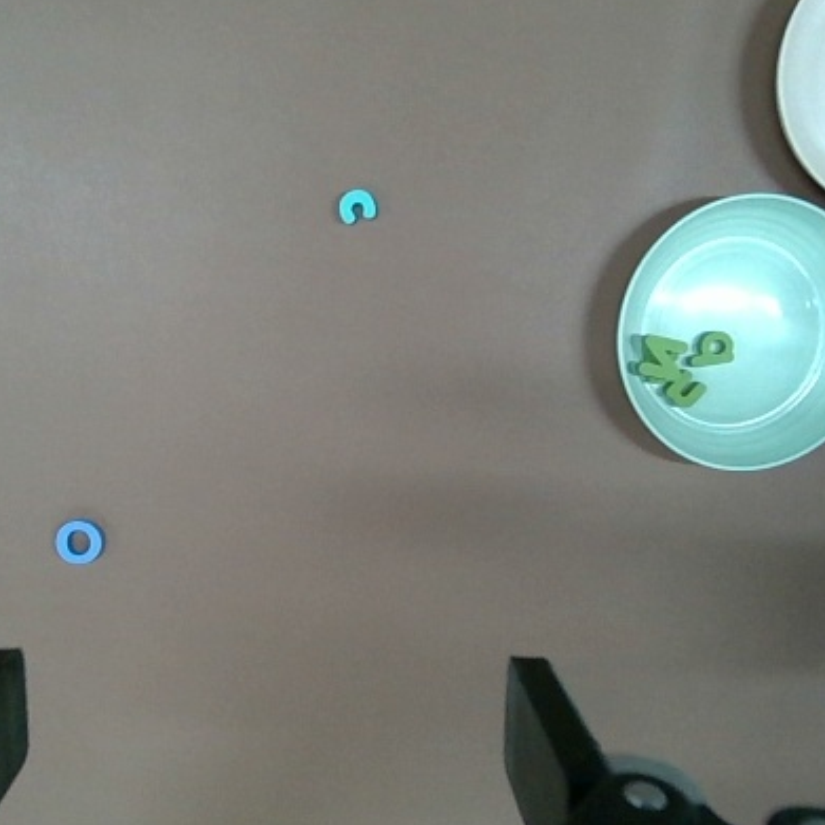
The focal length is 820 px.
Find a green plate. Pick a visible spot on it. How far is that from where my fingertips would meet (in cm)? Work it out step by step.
Where the fingertips would meet: at (267, 696), depth ≈ 16.4 cm
Green plate: at (785, 283), depth ≈ 59.8 cm
Forward = object depth - fingertip depth = 59.8 - 16.4 = 43.4 cm
Right of the fingertips ≈ 35.4 cm
Down from the fingertips ≈ -13.8 cm
Straight-line distance = √(forward² + right² + down²) = √(43.4² + 35.4² + (-13.8)²) = 57.7 cm
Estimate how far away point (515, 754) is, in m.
0.142
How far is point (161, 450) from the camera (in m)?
0.591
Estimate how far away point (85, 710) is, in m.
0.611
